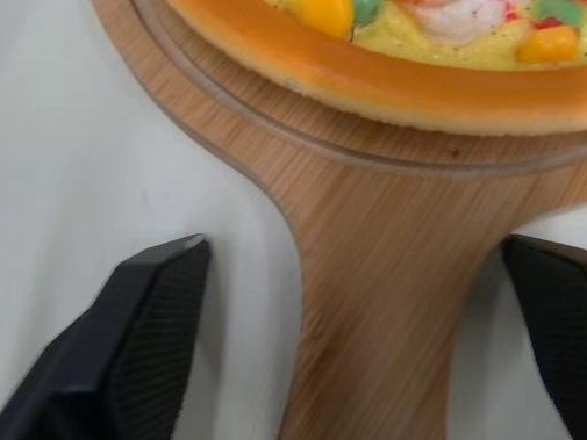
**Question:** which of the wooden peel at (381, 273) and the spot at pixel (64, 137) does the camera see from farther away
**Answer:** The spot at pixel (64, 137)

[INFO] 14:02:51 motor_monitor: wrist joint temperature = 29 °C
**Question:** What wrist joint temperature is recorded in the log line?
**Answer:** 29 °C

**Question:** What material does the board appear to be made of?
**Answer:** Wood, possibly bamboo

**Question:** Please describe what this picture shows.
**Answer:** A toy-like pizza with colorful toppings rests on a round wooden board with a handle, on a white surface, with two black gripper fingers visible at the lower edges.

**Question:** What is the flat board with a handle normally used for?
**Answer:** Serving or carrying food

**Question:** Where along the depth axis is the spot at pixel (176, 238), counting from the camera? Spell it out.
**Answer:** Four inches

